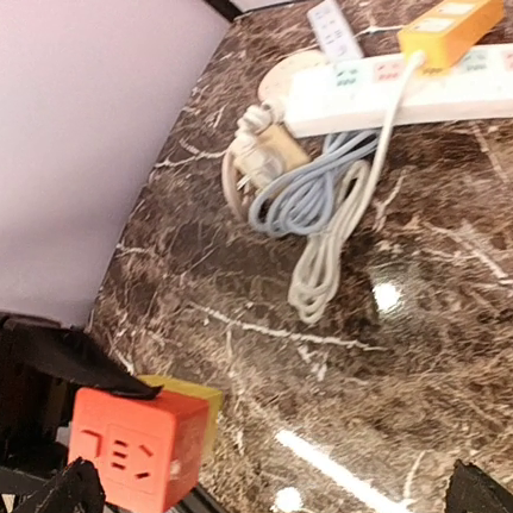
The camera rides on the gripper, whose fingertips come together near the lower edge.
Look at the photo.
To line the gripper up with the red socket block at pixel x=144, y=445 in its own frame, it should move 6.9 centimetres to the left and 6.2 centimetres down.
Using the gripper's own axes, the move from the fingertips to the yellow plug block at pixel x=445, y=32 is 13.8 centimetres to the right, 16.1 centimetres up and 28.8 centimetres forward.
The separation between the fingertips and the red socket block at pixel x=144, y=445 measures 11.6 centimetres.
